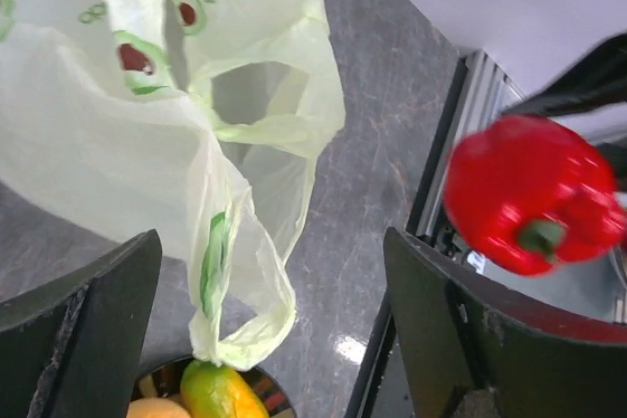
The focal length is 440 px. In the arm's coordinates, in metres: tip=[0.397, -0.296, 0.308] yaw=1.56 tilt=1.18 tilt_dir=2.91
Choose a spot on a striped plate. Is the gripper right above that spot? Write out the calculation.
Striped plate: pixel (161, 383)
Spot straight below the gripper: (225, 250)
Offset right in the picture ≈ 0.036 m, ignoring height (the point only appears left of the landing spot because of the viewpoint)
Offset up in the picture ≈ -0.094 m
Picture right, in the arm's axes = (cos(yaw), sin(yaw)) = (cos(1.56), sin(1.56)) = (0.011, 1.000)
Picture up, in the arm's axes = (-sin(yaw), cos(yaw)) = (-1.000, 0.011)
Move = offset right × picture right + offset up × picture up = 0.036 × (0.011, 1.000) + (-0.094) × (-1.000, 0.011) = (0.094, 0.035) m
Target = tip + move = (0.397, -0.296) + (0.094, 0.035) = (0.491, -0.261) m
Length of the move = √(0.094² + 0.035²) = 0.100 m
Lined up (within 0.02 m)? 0.100 ≥ 0.02, so no
